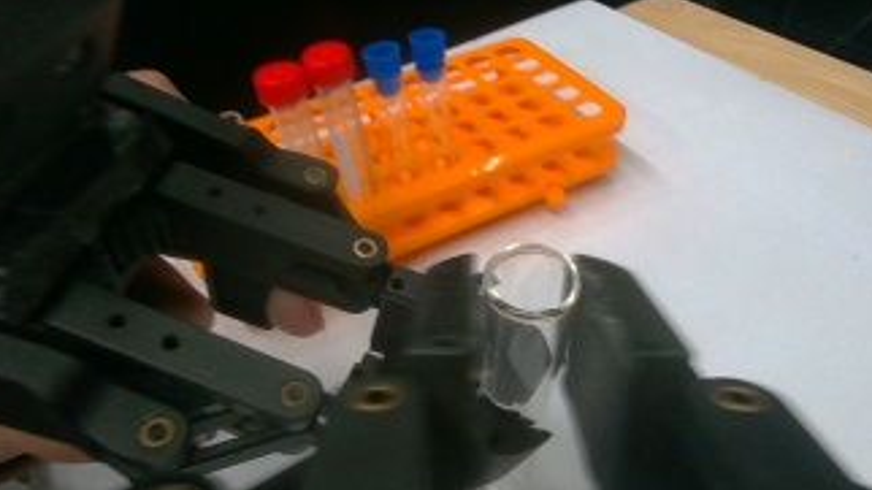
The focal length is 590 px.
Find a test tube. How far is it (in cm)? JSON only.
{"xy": [329, 58], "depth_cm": 24.5}
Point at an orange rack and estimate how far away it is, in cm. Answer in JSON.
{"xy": [534, 120], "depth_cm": 33.0}
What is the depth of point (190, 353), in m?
0.110
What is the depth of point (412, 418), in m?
0.066
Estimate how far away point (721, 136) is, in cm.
37.9
